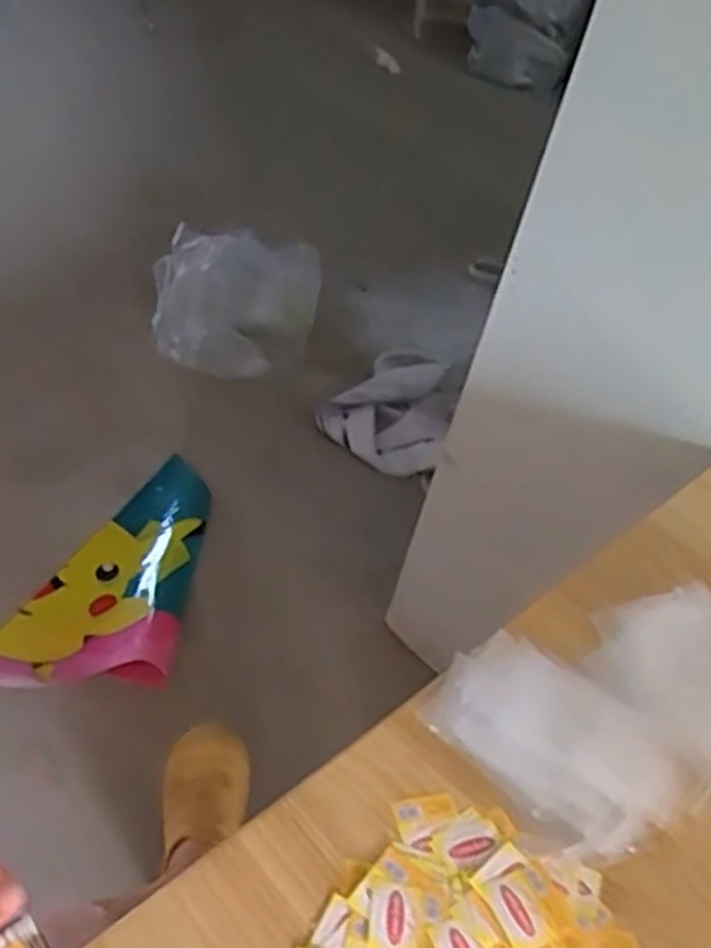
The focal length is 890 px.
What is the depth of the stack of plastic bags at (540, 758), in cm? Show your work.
Opposite edges: (457, 654), (654, 829)
Physical span ≈ 16.4 cm
Apparent span = √((654 - 457)² + (829 - 654)²) = 264 px
Distance from the camera = focal length · physical span / apparent span = 890 · 16.4 / 264 = 55.3 cm
